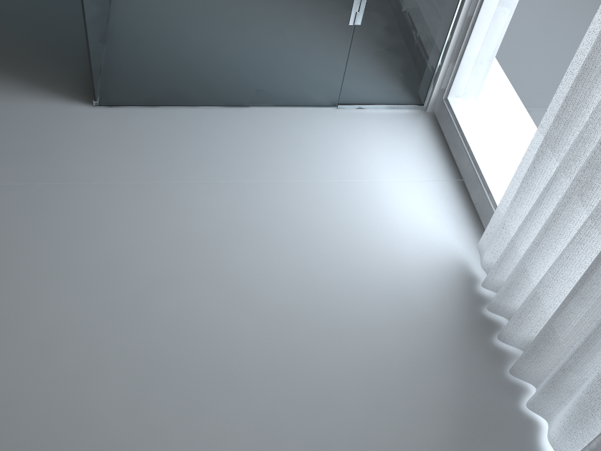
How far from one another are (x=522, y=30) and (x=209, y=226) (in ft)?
3.48

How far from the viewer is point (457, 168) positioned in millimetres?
2129

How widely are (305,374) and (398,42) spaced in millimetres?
1123

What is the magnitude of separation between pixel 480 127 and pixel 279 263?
82cm

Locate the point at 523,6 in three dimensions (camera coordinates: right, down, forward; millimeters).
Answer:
(634, -620, 1775)

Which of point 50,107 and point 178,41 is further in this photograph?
point 50,107

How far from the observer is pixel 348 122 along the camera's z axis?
2.21 meters

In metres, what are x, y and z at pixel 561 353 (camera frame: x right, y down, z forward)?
(0.60, 0.29, 1.51)

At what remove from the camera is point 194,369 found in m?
1.55

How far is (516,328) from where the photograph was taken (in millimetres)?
1641

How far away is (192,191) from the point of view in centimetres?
191

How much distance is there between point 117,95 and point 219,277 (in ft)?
2.55

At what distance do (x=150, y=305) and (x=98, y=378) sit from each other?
0.23 m

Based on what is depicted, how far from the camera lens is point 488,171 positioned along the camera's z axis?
1.98 meters

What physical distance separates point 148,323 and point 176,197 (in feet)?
1.41

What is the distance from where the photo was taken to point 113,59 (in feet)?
6.42

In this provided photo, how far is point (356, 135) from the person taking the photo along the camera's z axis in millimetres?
2171

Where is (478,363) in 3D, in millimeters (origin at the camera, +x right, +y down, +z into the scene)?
(451, 348, 1671)

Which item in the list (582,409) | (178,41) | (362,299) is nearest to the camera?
(582,409)

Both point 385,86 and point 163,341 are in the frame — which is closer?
point 163,341

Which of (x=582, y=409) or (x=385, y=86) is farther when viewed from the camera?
(x=385, y=86)

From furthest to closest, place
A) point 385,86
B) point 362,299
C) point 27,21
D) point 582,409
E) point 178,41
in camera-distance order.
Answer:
point 27,21, point 385,86, point 178,41, point 362,299, point 582,409

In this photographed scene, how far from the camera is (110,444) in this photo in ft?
4.66
